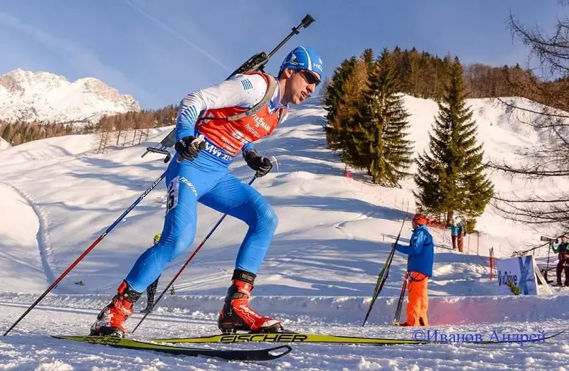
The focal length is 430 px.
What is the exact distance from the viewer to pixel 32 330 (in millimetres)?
3748

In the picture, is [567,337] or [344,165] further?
[344,165]

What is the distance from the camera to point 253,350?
2.19m

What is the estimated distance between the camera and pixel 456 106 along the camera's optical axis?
2602 cm

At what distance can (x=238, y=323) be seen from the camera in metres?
2.90

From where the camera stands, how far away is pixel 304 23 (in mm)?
5789

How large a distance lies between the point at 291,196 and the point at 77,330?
20.7 metres

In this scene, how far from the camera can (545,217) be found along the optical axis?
10.1 metres

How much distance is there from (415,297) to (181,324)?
3.45 meters

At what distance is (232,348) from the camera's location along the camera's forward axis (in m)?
2.38

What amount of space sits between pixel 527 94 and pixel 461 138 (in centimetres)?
1609

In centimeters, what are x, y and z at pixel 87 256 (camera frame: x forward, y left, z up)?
(1750, 800, -290)

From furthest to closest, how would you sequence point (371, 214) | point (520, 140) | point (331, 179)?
point (520, 140)
point (331, 179)
point (371, 214)

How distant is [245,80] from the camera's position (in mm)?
3031

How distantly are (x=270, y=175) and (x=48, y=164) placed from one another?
35.1m

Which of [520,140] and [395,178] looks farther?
[520,140]

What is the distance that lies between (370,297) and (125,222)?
18.0 meters

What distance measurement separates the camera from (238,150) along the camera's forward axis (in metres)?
3.40

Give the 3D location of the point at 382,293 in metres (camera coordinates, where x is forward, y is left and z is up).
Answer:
(10.90, -2.47, -2.74)

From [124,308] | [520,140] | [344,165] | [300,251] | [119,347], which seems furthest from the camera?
[520,140]

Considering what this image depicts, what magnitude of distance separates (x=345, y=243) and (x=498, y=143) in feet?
126

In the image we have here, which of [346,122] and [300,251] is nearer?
[300,251]

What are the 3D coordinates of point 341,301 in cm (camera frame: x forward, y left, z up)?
(827, -108, -223)
